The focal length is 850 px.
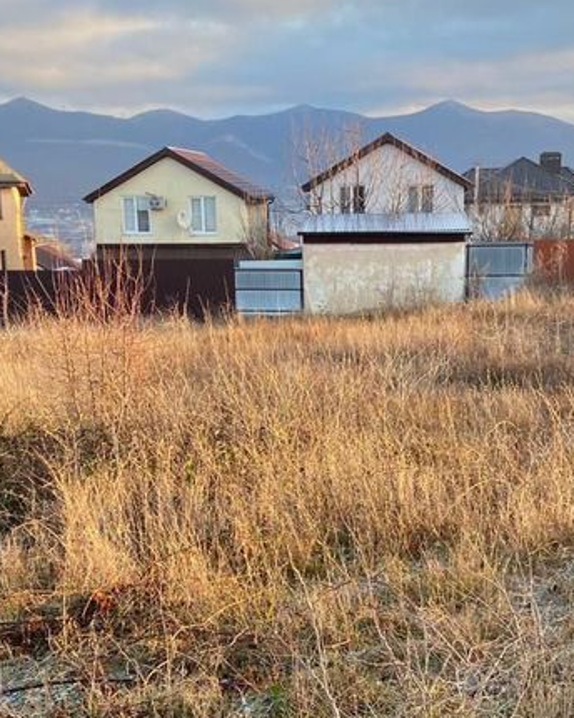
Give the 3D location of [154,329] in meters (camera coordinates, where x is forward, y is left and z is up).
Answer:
(10.04, 1.52, 0.30)

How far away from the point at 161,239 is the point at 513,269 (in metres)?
21.4

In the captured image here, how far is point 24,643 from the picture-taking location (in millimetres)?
3373

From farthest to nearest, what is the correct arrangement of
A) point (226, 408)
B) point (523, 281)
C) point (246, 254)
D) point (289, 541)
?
point (246, 254) → point (523, 281) → point (226, 408) → point (289, 541)

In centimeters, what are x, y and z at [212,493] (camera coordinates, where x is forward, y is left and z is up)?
(478, 42, -77)

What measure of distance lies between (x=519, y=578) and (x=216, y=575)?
1.40 metres

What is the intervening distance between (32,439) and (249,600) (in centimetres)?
267

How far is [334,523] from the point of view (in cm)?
441

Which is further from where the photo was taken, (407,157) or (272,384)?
(407,157)

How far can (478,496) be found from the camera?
15.1 ft

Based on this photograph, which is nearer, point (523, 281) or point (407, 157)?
point (523, 281)

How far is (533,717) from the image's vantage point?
8.01 ft

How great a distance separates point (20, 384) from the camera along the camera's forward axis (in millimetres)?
7247

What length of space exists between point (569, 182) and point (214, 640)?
2027 inches

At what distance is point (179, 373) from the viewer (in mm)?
7601

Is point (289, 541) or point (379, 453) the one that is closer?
point (289, 541)

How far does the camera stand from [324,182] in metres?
35.1

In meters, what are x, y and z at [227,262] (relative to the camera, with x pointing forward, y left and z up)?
(20.97, 1.39, 2.20)

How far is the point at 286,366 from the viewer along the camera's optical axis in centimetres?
816

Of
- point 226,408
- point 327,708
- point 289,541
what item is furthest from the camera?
point 226,408

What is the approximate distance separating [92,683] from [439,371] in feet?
20.9

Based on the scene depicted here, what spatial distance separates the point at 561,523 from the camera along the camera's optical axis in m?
4.30

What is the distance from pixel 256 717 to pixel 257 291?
1802 cm
